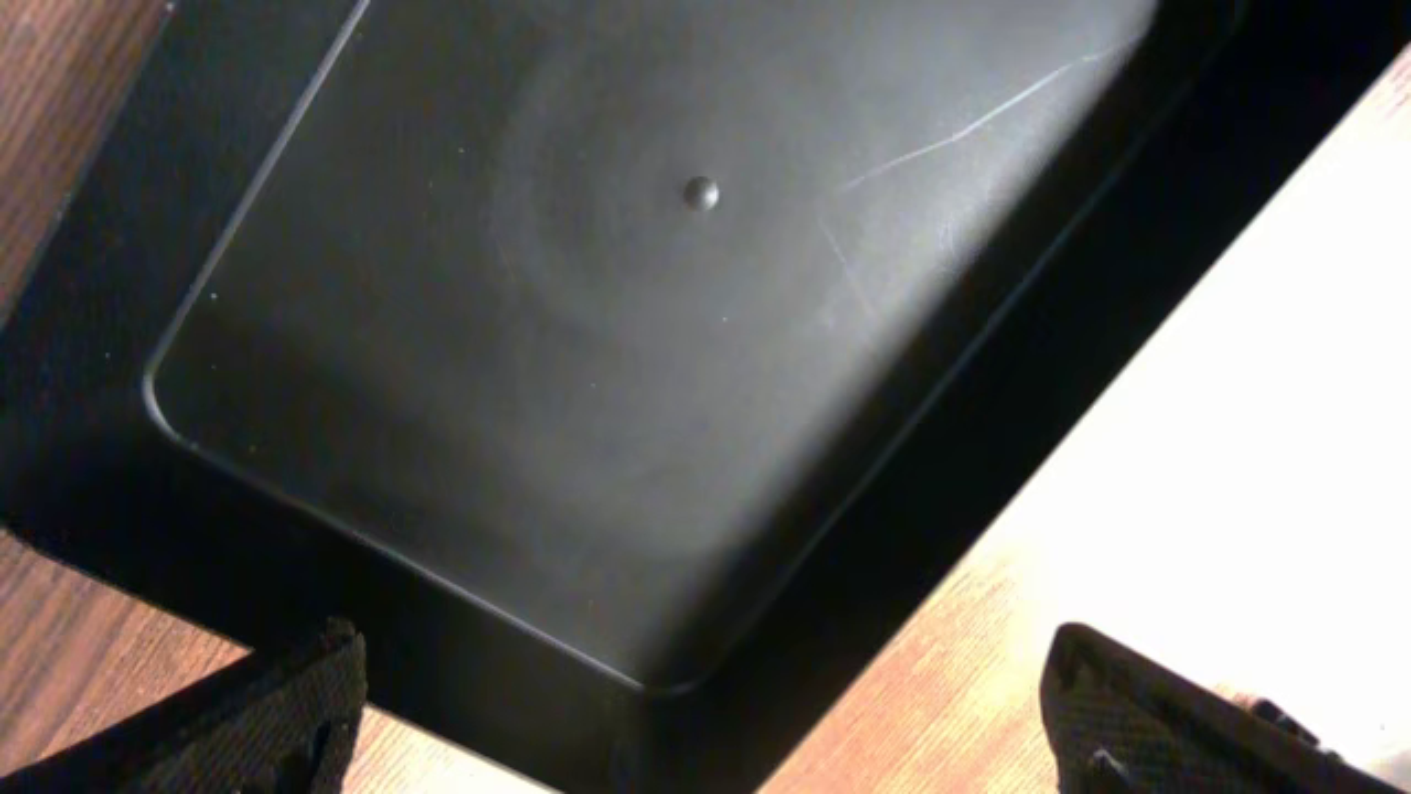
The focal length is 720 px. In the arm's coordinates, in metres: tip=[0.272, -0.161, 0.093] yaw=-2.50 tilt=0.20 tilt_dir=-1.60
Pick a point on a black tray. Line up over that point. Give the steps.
Black tray: at (576, 320)
Spot straight below the gripper: (653, 425)
Gap right in the image ≈ -0.019 m
Gap up in the image ≈ 0.028 m
Image right, in the arm's axes = (cos(yaw), sin(yaw)) = (cos(-2.50), sin(-2.50)) = (-0.801, -0.598)
Image up, in the arm's axes = (-sin(yaw), cos(yaw)) = (0.598, -0.801)
Move = gap right × image right + gap up × image up = -0.019 × (-0.801, -0.598) + 0.028 × (0.598, -0.801) = (0.032, -0.011) m
Target = tip + move = (0.272, -0.161) + (0.032, -0.011) = (0.304, -0.172) m
Distance to move = √(0.032² + (-0.011)²) = 0.034 m
Lined up already (within 0.02 m)? 0.034 ≥ 0.02, so no
